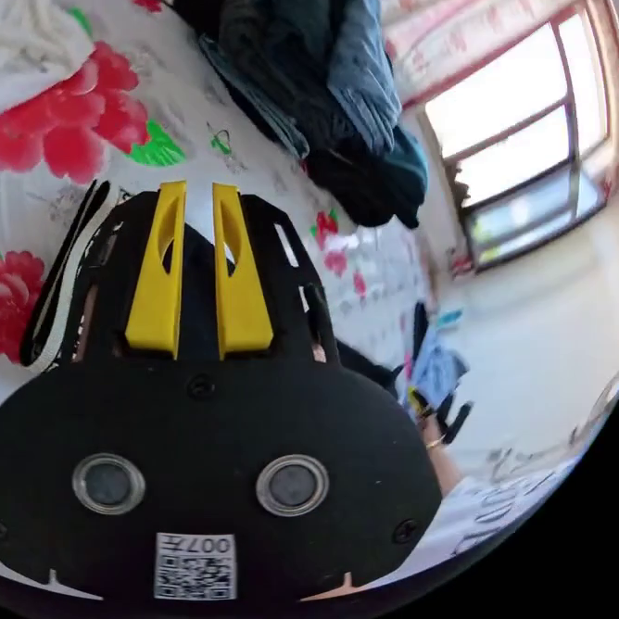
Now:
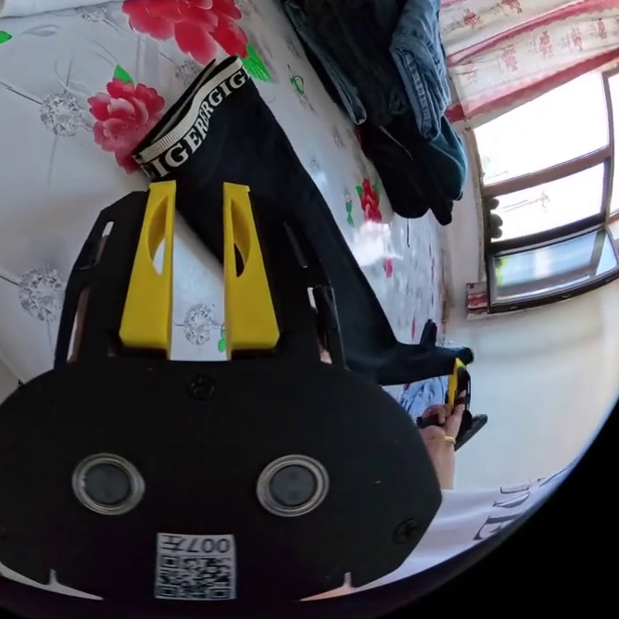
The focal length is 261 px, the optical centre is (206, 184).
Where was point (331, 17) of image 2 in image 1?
[252, 51]
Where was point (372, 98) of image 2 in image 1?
[314, 127]
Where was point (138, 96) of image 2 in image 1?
[11, 270]
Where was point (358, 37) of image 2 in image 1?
[287, 70]
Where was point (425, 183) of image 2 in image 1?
[385, 195]
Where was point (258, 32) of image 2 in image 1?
[163, 96]
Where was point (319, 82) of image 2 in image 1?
[250, 126]
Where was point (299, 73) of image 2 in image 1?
[223, 126]
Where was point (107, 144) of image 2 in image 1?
out of view
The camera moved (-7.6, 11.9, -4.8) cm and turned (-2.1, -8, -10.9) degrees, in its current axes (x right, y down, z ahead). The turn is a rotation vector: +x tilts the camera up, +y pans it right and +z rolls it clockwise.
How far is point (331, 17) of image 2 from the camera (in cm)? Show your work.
In image 1: (252, 51)
Lens distortion: too large to triangulate
Depth ≈ 42.3 cm
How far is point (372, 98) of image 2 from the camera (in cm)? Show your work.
In image 1: (314, 127)
Lens distortion: too large to triangulate
Depth ≈ 54.3 cm
